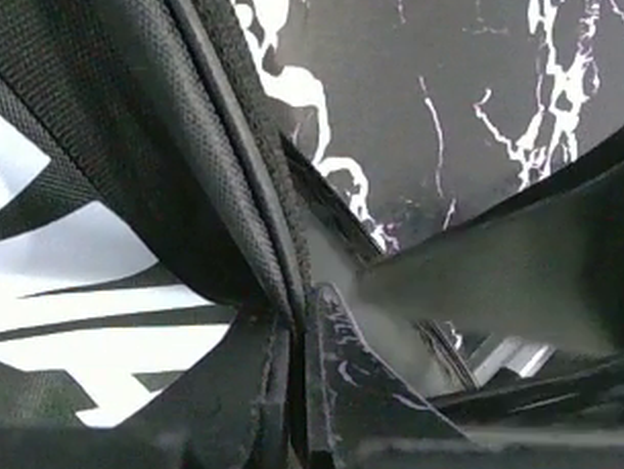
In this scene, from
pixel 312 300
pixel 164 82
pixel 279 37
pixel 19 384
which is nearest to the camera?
pixel 164 82

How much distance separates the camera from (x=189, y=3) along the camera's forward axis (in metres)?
0.11

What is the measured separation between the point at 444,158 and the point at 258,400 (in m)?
0.23

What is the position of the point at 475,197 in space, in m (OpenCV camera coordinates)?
(0.067, -0.015, 0.329)

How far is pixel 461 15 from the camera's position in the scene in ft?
0.93

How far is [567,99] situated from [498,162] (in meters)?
0.05

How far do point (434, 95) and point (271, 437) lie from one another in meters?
0.22

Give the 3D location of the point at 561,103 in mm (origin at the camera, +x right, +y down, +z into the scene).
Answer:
(111, -59, 354)

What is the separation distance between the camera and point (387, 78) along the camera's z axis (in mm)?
268

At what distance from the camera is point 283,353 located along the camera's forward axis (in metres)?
0.11

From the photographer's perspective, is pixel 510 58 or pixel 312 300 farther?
pixel 510 58

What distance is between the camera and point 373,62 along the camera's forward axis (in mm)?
261

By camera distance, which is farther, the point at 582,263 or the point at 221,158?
the point at 582,263

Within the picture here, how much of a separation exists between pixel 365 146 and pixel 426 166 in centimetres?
3.8

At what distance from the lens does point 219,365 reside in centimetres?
10.1

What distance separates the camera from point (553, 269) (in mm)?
202

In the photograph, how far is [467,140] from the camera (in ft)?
1.03

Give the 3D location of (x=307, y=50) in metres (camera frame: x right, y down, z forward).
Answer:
(-0.001, -0.056, 0.239)

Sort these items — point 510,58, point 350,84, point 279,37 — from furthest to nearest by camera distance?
1. point 510,58
2. point 350,84
3. point 279,37

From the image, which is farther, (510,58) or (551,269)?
(510,58)

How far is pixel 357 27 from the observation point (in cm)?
25.0

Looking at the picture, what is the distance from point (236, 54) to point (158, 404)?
51 mm

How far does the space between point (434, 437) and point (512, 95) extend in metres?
0.27
